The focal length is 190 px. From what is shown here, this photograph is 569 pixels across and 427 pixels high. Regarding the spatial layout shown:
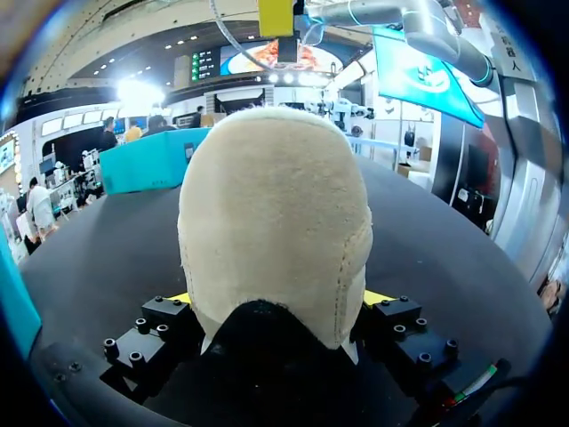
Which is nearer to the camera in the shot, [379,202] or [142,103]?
[379,202]

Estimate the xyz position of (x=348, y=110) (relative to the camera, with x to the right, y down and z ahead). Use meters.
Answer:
(1.043, -1.711, 2.515)

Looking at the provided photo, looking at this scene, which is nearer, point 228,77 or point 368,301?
point 368,301

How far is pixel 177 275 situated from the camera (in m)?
0.153

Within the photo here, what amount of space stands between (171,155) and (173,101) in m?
7.150

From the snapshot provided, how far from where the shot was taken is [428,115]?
6.894 feet

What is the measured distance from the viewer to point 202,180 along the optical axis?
0.051 meters

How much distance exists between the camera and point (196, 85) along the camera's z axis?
4858 millimetres

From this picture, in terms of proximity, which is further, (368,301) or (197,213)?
(368,301)

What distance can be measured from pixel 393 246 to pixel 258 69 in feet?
21.246

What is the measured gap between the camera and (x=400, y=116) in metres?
1.082

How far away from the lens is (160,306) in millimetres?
63

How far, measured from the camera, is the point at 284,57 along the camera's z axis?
4296mm

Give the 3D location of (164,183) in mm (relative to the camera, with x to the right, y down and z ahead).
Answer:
(-290, -85, 390)

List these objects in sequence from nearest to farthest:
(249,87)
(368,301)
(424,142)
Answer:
(368,301)
(424,142)
(249,87)

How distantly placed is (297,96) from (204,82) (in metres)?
3.221

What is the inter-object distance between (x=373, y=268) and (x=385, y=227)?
9.3 cm

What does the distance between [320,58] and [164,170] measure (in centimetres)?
640.4

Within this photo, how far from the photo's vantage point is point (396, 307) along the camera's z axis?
2.51 inches

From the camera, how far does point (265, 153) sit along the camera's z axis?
0.162 feet

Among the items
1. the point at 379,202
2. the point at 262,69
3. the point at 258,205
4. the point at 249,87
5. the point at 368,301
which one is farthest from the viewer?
the point at 249,87

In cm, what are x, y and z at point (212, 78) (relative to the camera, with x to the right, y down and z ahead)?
(-235.3, -465.6, 467.9)

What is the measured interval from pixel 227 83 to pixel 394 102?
5225 mm
